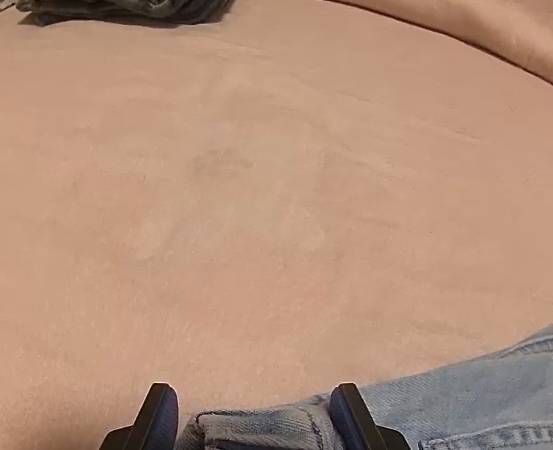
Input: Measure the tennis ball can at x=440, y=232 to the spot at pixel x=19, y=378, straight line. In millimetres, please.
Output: tennis ball can not found
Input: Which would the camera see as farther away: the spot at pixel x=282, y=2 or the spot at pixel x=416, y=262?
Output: the spot at pixel x=282, y=2
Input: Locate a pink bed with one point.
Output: x=256, y=165
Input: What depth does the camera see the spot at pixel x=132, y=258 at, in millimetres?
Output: approx. 164 mm
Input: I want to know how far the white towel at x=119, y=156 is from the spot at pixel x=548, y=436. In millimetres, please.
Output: no white towel visible
